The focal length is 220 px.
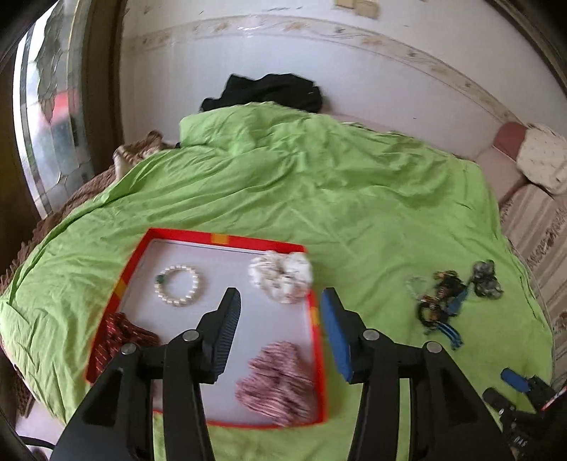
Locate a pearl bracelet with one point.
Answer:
[177, 285]

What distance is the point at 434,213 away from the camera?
53.7 centimetres

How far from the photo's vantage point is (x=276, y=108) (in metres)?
0.572

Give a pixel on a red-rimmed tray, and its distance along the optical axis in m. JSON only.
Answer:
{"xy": [227, 238], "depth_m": 0.341}

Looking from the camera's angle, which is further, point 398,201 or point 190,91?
point 190,91

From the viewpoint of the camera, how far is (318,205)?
0.500 metres

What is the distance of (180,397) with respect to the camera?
45mm

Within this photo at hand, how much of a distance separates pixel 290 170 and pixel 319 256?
11.26 inches

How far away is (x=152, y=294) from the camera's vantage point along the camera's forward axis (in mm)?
255

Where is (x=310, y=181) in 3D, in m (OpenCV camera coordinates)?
(0.077, -0.151, 0.567)

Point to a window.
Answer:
(53, 117)

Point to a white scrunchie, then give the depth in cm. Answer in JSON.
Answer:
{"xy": [282, 275], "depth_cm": 29.4}

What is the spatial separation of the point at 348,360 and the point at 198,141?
680 mm

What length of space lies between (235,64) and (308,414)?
1023 mm

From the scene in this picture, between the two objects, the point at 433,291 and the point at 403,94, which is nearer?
the point at 433,291

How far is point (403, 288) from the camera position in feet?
1.116

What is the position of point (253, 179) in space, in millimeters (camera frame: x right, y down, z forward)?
(-69, -141, 517)

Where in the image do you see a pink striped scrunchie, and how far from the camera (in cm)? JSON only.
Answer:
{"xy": [276, 383], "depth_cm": 18.4}

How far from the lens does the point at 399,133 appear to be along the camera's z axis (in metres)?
0.534

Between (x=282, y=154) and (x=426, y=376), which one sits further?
(x=282, y=154)

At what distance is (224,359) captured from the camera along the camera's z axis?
76 millimetres

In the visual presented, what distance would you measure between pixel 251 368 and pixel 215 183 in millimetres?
405

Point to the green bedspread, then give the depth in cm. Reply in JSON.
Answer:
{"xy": [319, 184], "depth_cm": 56.6}
